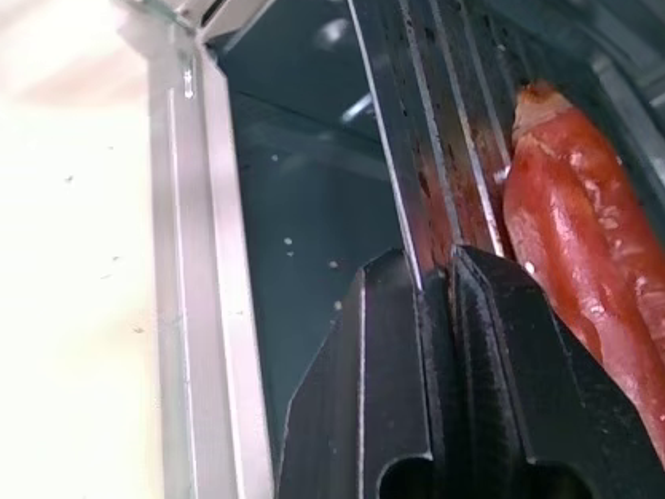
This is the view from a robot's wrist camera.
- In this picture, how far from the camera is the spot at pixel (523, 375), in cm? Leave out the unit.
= 6.4
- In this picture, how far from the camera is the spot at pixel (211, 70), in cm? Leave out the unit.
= 19.8
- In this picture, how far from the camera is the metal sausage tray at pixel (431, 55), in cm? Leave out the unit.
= 14.4
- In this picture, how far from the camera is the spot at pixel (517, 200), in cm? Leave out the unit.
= 12.8
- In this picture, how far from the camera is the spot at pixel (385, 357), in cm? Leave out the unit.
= 6.8
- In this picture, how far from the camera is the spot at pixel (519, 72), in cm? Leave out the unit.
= 19.4
